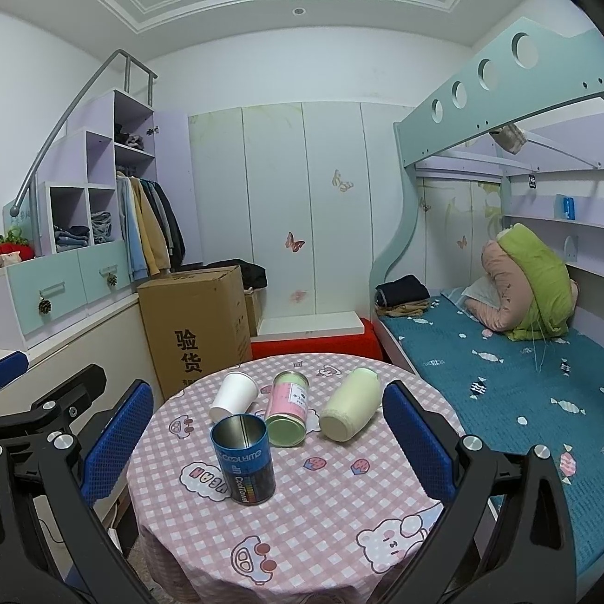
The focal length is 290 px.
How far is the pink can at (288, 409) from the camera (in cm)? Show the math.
True size ≈ 6.1 cm
Opposite edges: (267, 408), (307, 410)
Size in the image = √((307 − 267)² + (410 − 408)²) = 40 px
Distance from the camera = focal length × true size / size in the image = 290 × 6.1 / 40 = 44.2 cm
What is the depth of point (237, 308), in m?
1.381
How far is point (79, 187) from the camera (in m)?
1.010
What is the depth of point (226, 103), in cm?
161.9
